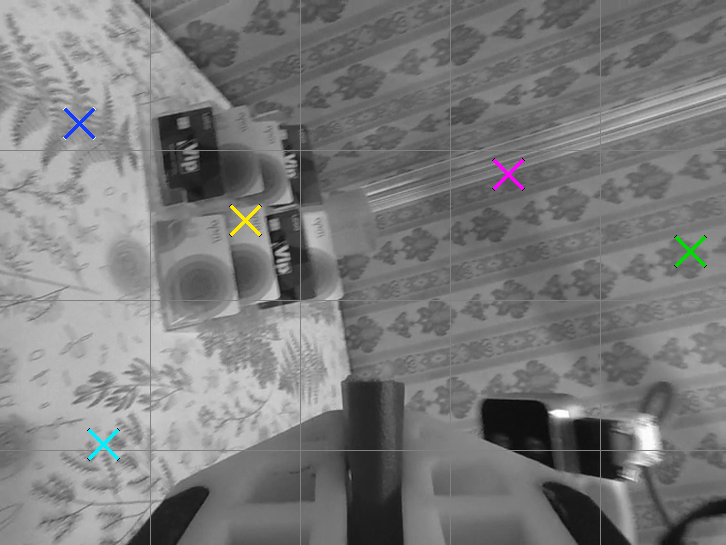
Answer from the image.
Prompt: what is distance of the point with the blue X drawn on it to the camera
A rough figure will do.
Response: Around 309 mm.

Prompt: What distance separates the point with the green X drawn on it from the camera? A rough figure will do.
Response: It's 698 mm away.

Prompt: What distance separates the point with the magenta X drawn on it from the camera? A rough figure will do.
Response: It's 818 mm away.

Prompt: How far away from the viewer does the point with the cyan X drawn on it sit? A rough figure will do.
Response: I'd estimate 264 mm.

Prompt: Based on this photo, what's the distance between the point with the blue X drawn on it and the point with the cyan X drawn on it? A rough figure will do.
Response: Roughly 219 mm in a straight line.

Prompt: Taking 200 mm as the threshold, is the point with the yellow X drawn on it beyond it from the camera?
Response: yes

